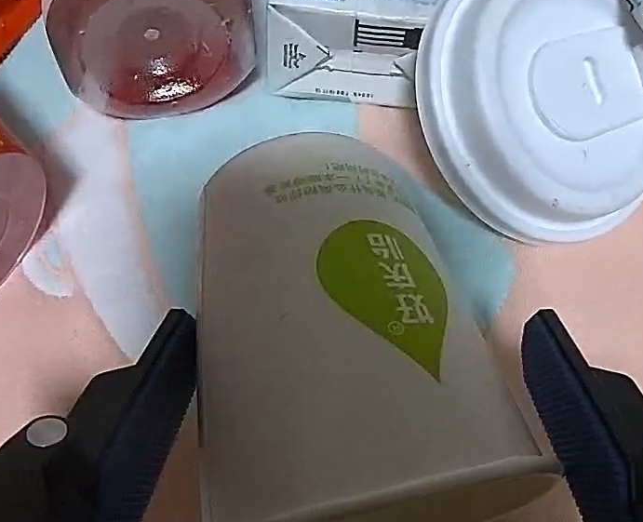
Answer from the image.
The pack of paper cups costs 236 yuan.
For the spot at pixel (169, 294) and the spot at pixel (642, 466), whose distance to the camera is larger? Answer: The more distant is the spot at pixel (169, 294).
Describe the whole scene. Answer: A pale paper cup with a green teardrop-shaped logo lies on a pink, blue and white surface between two dark gripper jaws. Behind it are a reddish translucent round object, a small white carton with dark stripes, and a white lid. Parts of orange-red objects show at the left edge.
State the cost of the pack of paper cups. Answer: The pack of paper cups costs 236 yuan.
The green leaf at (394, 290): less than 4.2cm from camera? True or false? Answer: false
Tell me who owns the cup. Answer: Can't tell from the photo.
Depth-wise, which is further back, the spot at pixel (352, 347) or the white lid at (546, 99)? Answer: That would be the white lid at (546, 99).
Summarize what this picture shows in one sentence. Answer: A gripper's two dark jaws are positioned on either side of a paper cup lying on a pastel-colored cloth, with a few other items nearby.
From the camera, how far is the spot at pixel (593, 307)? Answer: It's about 15.8cm away.
